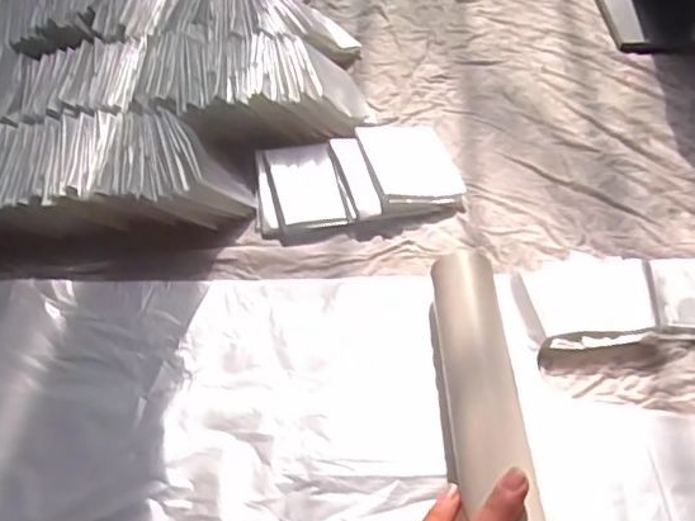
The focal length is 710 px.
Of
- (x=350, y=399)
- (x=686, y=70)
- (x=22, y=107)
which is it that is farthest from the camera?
(x=686, y=70)

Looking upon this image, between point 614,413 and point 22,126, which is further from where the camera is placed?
point 22,126

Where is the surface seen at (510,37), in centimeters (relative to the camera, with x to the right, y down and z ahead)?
(15.4, -21.2, 67.6)

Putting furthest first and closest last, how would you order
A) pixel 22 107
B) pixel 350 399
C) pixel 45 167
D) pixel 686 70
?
pixel 686 70 > pixel 22 107 > pixel 45 167 > pixel 350 399

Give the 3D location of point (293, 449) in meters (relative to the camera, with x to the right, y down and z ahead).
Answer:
(-0.031, 0.107, 0.399)

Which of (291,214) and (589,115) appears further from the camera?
(589,115)

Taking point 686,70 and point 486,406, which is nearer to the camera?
point 486,406

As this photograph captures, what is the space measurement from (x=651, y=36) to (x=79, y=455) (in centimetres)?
60.8

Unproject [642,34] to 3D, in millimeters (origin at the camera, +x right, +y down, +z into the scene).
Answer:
(276, -212, 674)

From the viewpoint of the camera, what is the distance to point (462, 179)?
0.541 meters

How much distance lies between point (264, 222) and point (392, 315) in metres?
0.124

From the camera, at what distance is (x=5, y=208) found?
0.492 meters

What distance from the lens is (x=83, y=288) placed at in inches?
18.91

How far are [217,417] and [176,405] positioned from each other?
27 mm

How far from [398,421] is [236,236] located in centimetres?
18.8

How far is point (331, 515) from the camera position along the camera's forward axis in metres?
0.374

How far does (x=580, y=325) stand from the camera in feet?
1.453

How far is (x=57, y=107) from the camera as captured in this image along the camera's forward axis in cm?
55.4

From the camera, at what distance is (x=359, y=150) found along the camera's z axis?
1.804 feet

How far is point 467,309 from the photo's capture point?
0.423 meters

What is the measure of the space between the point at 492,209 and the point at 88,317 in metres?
0.294

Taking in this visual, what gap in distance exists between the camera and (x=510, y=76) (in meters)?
0.635

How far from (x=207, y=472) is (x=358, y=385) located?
101 mm
